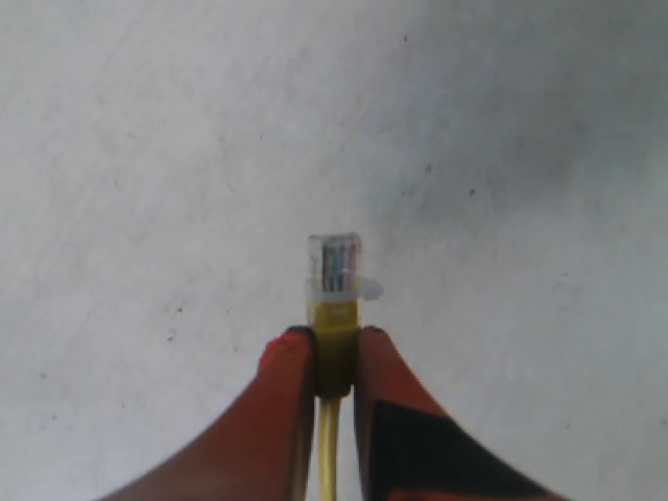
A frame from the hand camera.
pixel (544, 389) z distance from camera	0.188 m
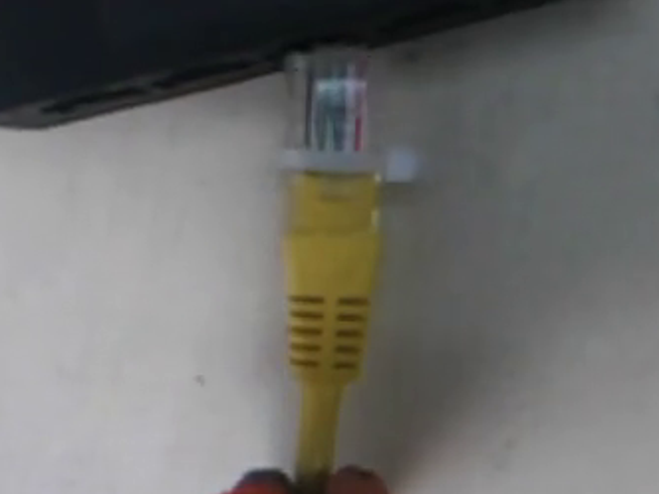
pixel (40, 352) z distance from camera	0.136 m
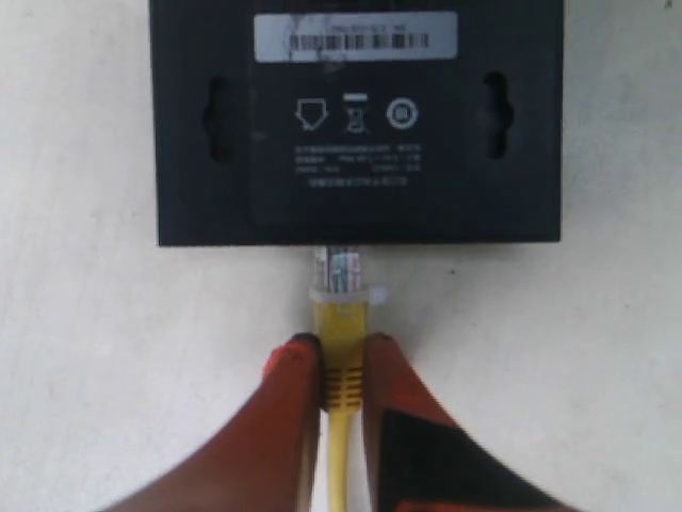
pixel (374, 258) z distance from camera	0.128 m
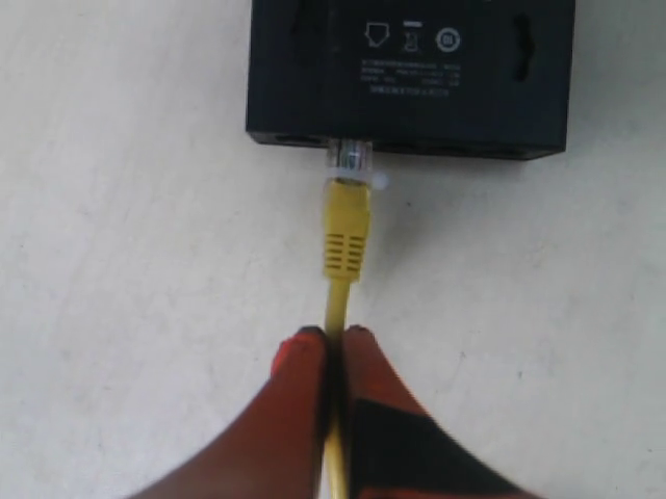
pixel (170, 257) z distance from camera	0.151 m
